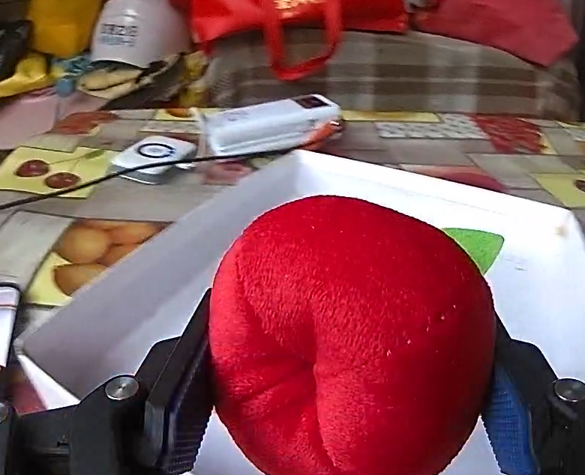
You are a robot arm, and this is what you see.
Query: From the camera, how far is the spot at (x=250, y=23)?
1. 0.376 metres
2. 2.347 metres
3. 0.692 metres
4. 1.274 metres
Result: 3. 0.692 metres
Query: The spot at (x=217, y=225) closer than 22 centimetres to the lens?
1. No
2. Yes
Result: 1. No
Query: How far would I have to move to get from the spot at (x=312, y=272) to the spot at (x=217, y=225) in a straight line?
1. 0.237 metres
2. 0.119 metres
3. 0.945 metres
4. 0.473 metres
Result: 1. 0.237 metres
